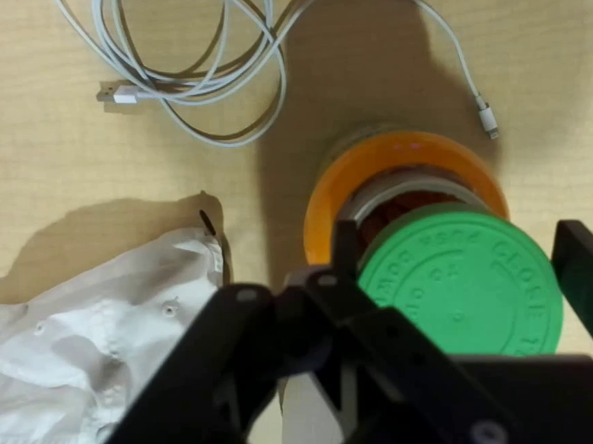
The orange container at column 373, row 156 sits 23 cm from the camera.
